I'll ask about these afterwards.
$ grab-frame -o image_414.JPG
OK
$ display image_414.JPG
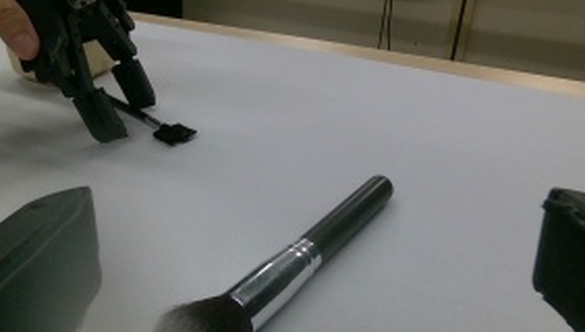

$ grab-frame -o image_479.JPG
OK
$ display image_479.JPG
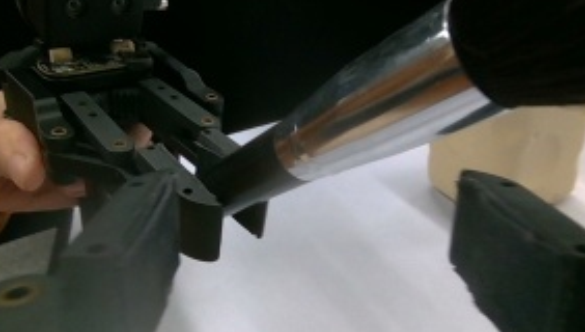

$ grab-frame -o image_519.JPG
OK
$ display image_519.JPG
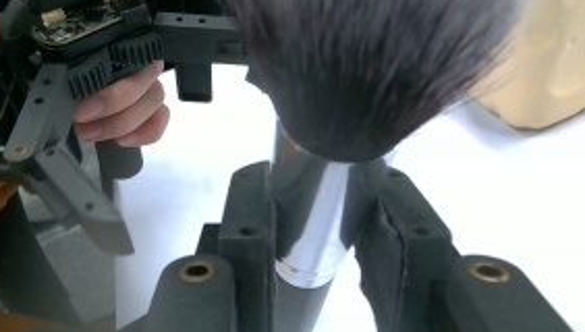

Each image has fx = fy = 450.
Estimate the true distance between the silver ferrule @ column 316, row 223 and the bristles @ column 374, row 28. 4.3 cm
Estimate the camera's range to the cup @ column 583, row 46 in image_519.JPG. 26.2 cm
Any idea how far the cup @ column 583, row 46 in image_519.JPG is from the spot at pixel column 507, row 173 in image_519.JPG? 8.3 cm
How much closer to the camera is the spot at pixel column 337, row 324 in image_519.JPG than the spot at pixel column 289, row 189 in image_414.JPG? 3.9 cm
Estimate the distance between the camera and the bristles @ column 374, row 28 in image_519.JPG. 5.3 cm
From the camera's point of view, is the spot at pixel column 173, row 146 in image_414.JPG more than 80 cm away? no
